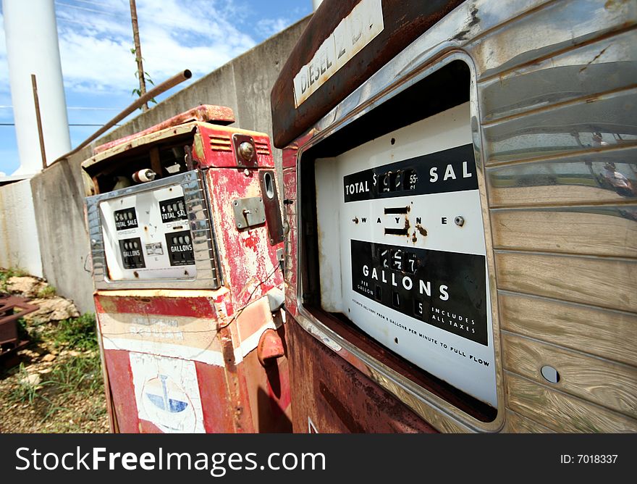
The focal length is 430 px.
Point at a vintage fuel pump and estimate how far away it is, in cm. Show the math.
Location: (189, 277)
Edges: (177, 117), (203, 430)
Span in the image = √((203 − 177)² + (430 − 117)²) = 314 px
Physical span ≈ 95.6 cm
Depth = focal length × physical span ÷ span in the image = 430 × 95.6 ÷ 314 = 130.9 cm
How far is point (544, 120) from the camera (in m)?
0.50
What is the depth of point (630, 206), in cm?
46.8
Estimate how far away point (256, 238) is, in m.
1.34
